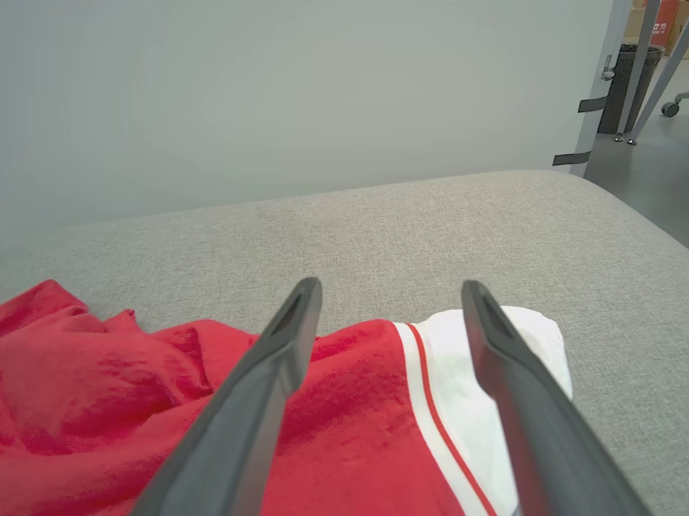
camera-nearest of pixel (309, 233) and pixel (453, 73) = pixel (309, 233)
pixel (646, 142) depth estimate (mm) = 1384
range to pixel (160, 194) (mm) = 625
